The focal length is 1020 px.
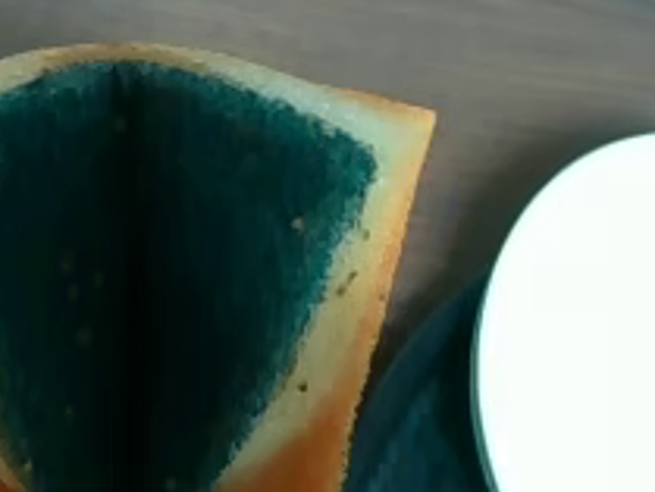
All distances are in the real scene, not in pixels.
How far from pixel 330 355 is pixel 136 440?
1.8cm

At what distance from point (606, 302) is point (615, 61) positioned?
5.19 inches

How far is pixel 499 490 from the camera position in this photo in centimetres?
32.0

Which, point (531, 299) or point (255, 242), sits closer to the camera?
point (255, 242)

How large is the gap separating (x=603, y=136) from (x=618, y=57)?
42 mm

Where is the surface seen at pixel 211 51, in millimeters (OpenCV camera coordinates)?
(-45, -74, 385)

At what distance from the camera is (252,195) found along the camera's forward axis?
0.275 feet

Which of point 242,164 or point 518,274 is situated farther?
point 518,274

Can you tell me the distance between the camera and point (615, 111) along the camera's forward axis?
17.53 inches

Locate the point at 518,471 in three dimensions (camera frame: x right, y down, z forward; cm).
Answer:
(5.6, 6.9, 33.5)

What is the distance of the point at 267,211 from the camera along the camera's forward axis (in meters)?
0.084

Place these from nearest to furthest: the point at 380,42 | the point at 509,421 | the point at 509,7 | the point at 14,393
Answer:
the point at 14,393
the point at 509,421
the point at 380,42
the point at 509,7

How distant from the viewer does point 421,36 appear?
1.394 feet

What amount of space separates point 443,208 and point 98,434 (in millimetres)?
322

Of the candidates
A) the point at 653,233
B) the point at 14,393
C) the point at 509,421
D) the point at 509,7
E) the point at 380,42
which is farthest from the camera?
the point at 509,7

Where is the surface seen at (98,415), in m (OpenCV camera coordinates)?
(-0.018, 0.014, 0.081)

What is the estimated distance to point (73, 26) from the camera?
0.368 metres

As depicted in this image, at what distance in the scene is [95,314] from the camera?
8.1cm

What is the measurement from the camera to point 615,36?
18.22 inches

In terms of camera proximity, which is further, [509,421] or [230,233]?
[509,421]

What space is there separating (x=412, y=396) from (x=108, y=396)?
27.4 cm

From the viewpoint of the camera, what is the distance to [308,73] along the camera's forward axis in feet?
1.304
